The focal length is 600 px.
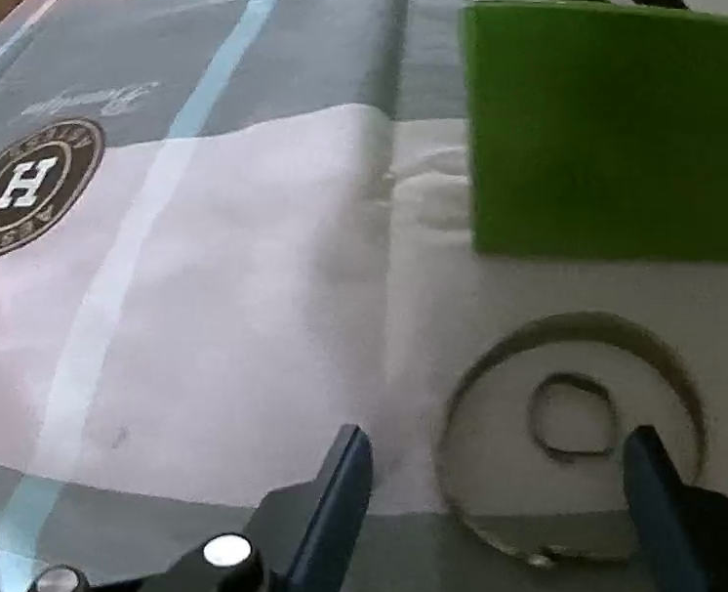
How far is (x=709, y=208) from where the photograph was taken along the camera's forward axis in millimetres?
128

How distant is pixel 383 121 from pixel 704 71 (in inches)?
4.69

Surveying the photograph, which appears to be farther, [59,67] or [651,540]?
[59,67]

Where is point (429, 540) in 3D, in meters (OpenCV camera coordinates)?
(0.012, 0.051, 0.118)

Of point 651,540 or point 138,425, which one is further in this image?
point 138,425

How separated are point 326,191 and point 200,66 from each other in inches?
4.54

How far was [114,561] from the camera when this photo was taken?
12.7 cm

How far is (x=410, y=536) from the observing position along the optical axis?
0.120m

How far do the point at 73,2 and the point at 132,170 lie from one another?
24.6 centimetres

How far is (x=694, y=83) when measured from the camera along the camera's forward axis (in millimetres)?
102

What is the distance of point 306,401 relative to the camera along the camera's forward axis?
5.65 inches

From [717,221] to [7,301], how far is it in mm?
223

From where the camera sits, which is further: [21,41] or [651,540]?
[21,41]

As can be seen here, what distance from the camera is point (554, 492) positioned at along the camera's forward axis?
0.390 ft

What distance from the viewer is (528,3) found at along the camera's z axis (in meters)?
0.098

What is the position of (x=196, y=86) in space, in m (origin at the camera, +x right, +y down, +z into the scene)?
(-0.075, -0.087, 0.241)

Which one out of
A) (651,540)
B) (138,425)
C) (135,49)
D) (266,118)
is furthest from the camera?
(135,49)

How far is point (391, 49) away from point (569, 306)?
0.139 metres

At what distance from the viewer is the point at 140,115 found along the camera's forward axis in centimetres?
23.6

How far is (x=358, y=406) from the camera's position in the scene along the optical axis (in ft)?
0.460

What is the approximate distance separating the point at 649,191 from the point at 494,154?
3.9 cm

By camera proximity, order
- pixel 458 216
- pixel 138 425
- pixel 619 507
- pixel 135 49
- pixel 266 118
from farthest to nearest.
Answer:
pixel 135 49
pixel 266 118
pixel 458 216
pixel 138 425
pixel 619 507

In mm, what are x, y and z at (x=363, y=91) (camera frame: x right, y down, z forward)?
(-2, -75, 214)
